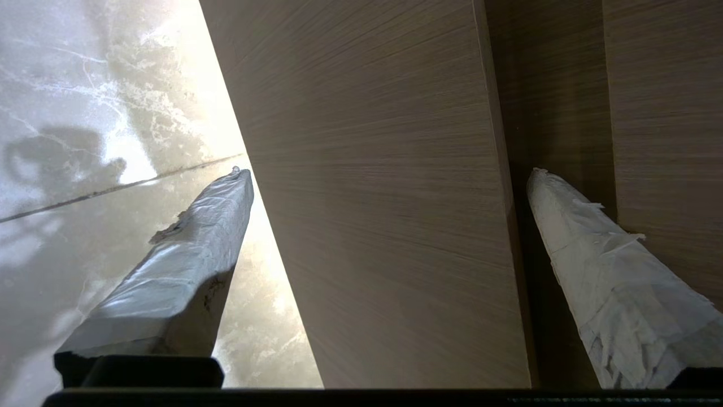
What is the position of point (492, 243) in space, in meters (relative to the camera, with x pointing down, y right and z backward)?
(0.013, 0.044, -0.124)

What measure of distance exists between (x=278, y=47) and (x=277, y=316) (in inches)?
18.82

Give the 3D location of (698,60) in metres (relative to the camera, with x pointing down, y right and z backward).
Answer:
(-0.030, 0.071, -0.076)

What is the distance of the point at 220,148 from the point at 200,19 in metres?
0.179

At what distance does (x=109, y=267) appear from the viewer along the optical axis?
458mm

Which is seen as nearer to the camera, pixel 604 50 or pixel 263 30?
pixel 604 50

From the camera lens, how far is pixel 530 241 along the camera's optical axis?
124 millimetres

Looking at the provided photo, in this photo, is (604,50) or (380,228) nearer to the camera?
(604,50)

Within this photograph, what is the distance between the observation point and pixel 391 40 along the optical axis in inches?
5.15

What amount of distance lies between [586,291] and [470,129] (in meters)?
0.058

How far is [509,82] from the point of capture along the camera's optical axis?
12.1 centimetres

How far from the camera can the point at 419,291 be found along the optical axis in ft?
0.555

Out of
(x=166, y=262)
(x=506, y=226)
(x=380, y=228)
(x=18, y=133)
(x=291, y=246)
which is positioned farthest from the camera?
(x=18, y=133)

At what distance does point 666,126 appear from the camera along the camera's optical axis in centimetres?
8.3

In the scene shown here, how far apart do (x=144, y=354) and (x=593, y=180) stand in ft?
0.400

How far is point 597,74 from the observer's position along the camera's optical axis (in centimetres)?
10.0

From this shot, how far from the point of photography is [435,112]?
126 mm

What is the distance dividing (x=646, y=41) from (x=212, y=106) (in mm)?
522

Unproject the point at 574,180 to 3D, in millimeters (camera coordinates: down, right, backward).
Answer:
(-8, 67, -115)

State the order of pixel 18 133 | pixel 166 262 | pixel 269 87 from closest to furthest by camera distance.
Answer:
pixel 166 262 < pixel 269 87 < pixel 18 133

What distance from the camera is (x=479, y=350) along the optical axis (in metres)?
0.148

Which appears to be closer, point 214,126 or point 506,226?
point 506,226

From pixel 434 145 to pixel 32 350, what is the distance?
540 millimetres
